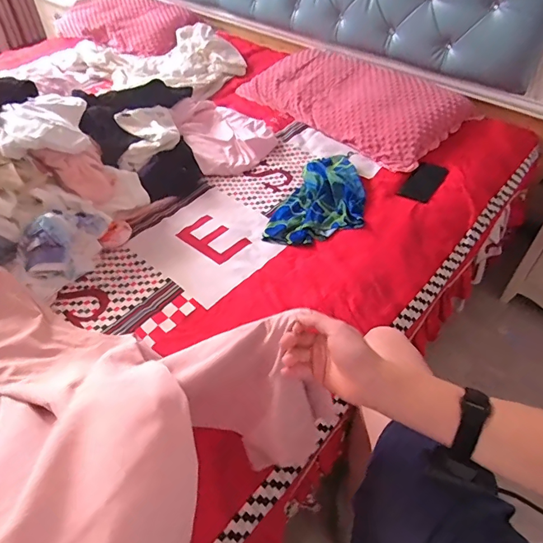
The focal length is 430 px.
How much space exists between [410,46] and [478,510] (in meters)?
1.338

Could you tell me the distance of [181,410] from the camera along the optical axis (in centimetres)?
55.5

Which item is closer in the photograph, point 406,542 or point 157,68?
point 406,542

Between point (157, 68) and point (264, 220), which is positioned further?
point (157, 68)

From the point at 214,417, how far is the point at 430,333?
615 mm

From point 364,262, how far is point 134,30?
58.26 inches

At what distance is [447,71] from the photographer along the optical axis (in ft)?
4.407

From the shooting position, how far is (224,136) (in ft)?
4.148

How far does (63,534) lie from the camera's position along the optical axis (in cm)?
35.9

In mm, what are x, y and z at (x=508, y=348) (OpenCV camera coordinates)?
(727, 236, 1331)

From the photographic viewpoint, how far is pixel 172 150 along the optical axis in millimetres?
1180

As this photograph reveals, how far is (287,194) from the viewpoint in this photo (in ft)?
3.702

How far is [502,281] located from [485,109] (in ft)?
1.777

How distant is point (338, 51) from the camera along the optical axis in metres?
1.524

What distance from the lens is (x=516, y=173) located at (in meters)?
1.206

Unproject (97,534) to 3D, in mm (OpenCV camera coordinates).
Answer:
(-152, 230, 379)

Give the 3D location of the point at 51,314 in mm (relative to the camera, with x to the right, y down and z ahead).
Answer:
(-429, 85, 847)

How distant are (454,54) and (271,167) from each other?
25.66 inches

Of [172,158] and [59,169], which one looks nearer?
[59,169]

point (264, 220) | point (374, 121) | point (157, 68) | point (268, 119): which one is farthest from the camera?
point (157, 68)

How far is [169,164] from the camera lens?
117.2cm

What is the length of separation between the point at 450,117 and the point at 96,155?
3.146 feet

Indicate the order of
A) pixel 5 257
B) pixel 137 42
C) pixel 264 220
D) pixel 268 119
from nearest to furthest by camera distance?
pixel 5 257 → pixel 264 220 → pixel 268 119 → pixel 137 42
